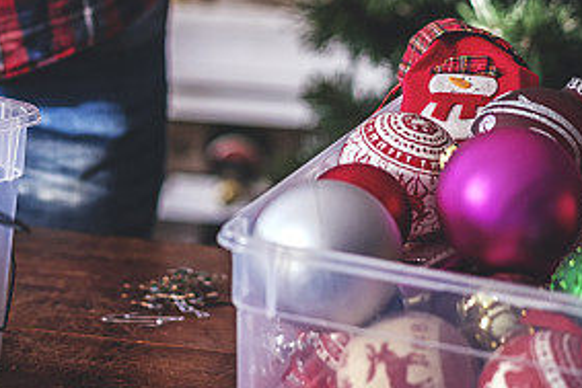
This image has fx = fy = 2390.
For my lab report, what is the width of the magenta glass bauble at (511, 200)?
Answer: about 0.08 m
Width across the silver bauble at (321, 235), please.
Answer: about 0.08 m
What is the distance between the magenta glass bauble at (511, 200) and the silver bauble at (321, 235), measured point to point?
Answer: about 0.11 m
